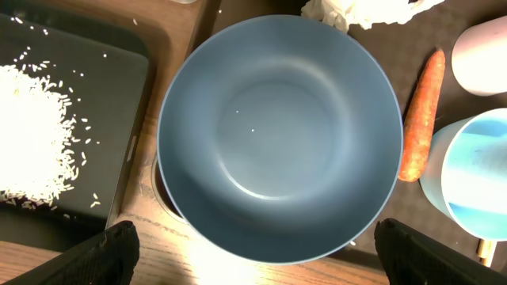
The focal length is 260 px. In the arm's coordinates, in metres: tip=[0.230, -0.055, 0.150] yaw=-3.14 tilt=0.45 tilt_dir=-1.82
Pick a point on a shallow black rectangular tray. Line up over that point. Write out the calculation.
Shallow black rectangular tray: pixel (111, 87)
Spot straight below the gripper: (235, 173)
Error right in the image ≈ -0.116 m
Error up in the image ≈ 0.081 m
Image right, in the arm's axes = (cos(yaw), sin(yaw)) = (cos(-3.14), sin(-3.14)) = (-1.000, -0.002)
Image up, in the arm's axes = (-sin(yaw), cos(yaw)) = (0.002, -1.000)
Move = error right * image right + error up * image up = -0.116 * (-1.000, -0.002) + 0.081 * (0.002, -1.000) = (0.116, -0.081) m
Target = tip + move = (0.230, -0.055) + (0.116, -0.081) = (0.346, -0.136) m
Distance to move = sqrt(0.116^2 + (-0.081)^2) = 0.141 m
Lined up before moving (within 0.02 m)? 0.141 >= 0.02, so no
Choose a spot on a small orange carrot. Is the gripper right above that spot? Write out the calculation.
Small orange carrot: pixel (418, 115)
Spot straight below the gripper: (235, 173)
Error right in the image ≈ 0.174 m
Error up in the image ≈ 0.059 m
Image right, in the arm's axes = (cos(yaw), sin(yaw)) = (cos(-3.14), sin(-3.14)) = (-1.000, -0.002)
Image up, in the arm's axes = (-sin(yaw), cos(yaw)) = (0.002, -1.000)
Move = error right * image right + error up * image up = 0.174 * (-1.000, -0.002) + 0.059 * (0.002, -1.000) = (-0.174, -0.059) m
Target = tip + move = (0.230, -0.055) + (-0.174, -0.059) = (0.056, -0.114) m
Distance to move = sqrt((-0.174)^2 + (-0.059)^2) = 0.184 m
Lined up (within 0.02 m)? 0.184 >= 0.02, so no
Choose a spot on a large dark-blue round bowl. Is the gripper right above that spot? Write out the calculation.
Large dark-blue round bowl: pixel (276, 135)
Spot straight below the gripper: (235, 173)
Error right in the image ≈ 0.040 m
Error up in the image ≈ 0.038 m
Image right, in the arm's axes = (cos(yaw), sin(yaw)) = (cos(-3.14), sin(-3.14)) = (-1.000, -0.002)
Image up, in the arm's axes = (-sin(yaw), cos(yaw)) = (0.002, -1.000)
Move = error right * image right + error up * image up = 0.040 * (-1.000, -0.002) + 0.038 * (0.002, -1.000) = (-0.040, -0.038) m
Target = tip + move = (0.230, -0.055) + (-0.040, -0.038) = (0.190, -0.093) m
Distance to move = sqrt((-0.040)^2 + (-0.038)^2) = 0.055 m
Lined up (within 0.02 m)? 0.055 >= 0.02, so no
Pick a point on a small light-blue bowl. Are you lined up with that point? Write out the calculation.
Small light-blue bowl: pixel (475, 178)
Spot straight below the gripper: (235, 173)
Error right in the image ≈ 0.201 m
Error up in the image ≈ 0.003 m
Image right, in the arm's axes = (cos(yaw), sin(yaw)) = (cos(-3.14), sin(-3.14)) = (-1.000, -0.002)
Image up, in the arm's axes = (-sin(yaw), cos(yaw)) = (0.002, -1.000)
Move = error right * image right + error up * image up = 0.201 * (-1.000, -0.002) + 0.003 * (0.002, -1.000) = (-0.201, -0.003) m
Target = tip + move = (0.230, -0.055) + (-0.201, -0.003) = (0.029, -0.058) m
Distance to move = sqrt((-0.201)^2 + (-0.003)^2) = 0.201 m
Lined up (within 0.02 m)? 0.201 >= 0.02, so no
